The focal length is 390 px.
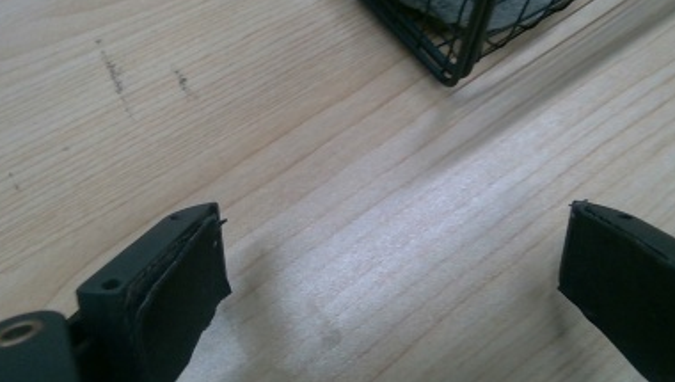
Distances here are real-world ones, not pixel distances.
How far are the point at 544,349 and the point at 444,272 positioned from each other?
3.2cm

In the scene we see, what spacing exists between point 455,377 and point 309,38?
123 millimetres

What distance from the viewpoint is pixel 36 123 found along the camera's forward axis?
5.61 inches

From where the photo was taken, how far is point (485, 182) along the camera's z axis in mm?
118

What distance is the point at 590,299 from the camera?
0.265ft

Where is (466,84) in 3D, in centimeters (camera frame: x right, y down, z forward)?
(4.4, -3.6, 13.1)

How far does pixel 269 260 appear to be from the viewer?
0.12 metres

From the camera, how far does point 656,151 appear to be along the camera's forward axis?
0.379ft

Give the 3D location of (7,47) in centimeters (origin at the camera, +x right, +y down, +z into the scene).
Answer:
(-13.0, -5.7, 15.7)

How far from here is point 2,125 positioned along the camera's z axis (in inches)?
5.65

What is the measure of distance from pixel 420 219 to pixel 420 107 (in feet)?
0.13

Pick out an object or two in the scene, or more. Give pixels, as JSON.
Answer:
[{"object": "wire basket", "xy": [457, 32]}]

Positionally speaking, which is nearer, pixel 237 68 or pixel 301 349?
pixel 301 349

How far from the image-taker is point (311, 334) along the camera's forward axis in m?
0.11

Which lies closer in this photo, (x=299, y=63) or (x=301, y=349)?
(x=301, y=349)

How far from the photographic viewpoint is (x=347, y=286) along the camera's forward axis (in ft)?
0.36

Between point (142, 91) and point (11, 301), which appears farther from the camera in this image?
point (142, 91)

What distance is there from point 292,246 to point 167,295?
0.166 feet
